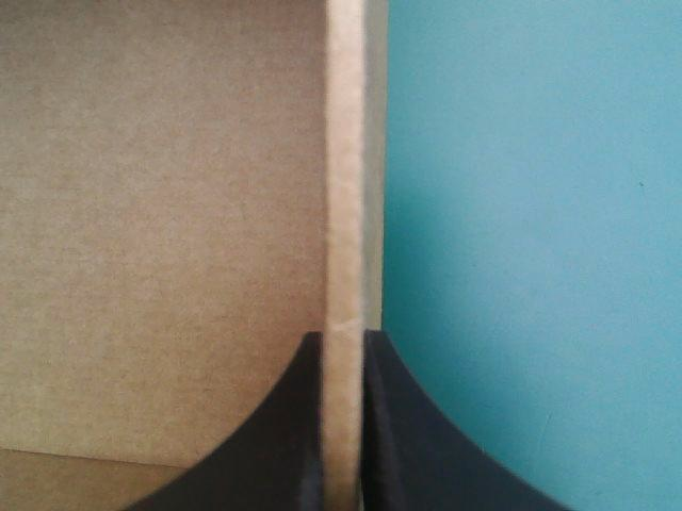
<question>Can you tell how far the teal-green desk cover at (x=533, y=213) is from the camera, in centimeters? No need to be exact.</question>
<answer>28</answer>
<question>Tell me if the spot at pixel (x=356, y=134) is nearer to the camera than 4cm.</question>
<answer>nope</answer>
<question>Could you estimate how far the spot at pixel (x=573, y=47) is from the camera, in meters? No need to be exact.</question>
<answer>0.30</answer>
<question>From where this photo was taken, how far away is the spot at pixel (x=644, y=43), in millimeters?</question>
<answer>291</answer>
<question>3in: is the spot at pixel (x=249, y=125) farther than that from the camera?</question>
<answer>yep</answer>
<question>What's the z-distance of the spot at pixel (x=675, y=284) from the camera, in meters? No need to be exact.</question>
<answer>0.26</answer>
